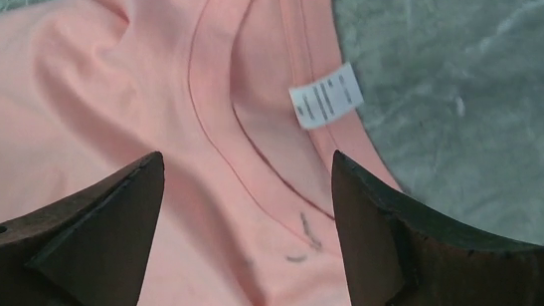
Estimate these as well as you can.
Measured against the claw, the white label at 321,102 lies right.
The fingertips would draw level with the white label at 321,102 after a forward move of two inches.
